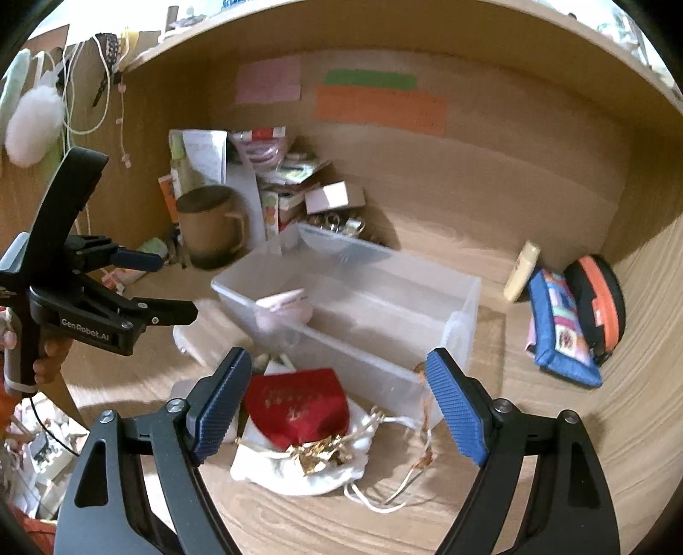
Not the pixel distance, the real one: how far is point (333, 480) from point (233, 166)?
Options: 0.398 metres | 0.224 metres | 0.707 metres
0.398 metres
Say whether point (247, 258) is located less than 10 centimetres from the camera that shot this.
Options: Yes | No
No
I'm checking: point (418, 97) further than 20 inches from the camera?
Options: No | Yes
No
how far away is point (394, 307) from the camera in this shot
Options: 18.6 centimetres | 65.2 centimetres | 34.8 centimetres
34.8 centimetres
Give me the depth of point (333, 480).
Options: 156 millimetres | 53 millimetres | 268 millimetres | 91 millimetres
156 millimetres
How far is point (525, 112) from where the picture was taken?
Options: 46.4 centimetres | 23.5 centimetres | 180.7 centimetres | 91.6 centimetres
23.5 centimetres
